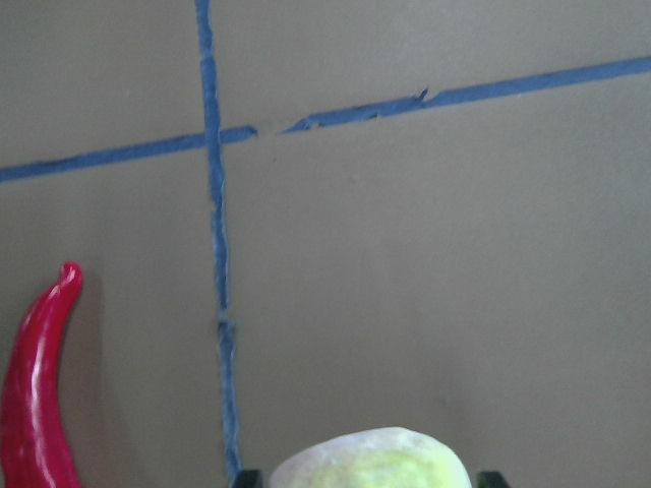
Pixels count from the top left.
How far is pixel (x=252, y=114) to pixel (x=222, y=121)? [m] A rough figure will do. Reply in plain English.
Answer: distance from pixel (x=252, y=114) to pixel (x=222, y=121) is roughly 0.02 meters
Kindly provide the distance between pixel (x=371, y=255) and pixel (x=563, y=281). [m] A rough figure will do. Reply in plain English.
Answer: Straight-line distance, pixel (x=371, y=255) to pixel (x=563, y=281): 0.10 meters.
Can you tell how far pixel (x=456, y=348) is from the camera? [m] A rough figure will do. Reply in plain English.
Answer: From the lens, pixel (x=456, y=348) is about 0.24 meters away.
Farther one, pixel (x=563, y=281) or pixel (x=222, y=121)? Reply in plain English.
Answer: Of pixel (x=563, y=281) and pixel (x=222, y=121), the one farther from the camera is pixel (x=222, y=121).
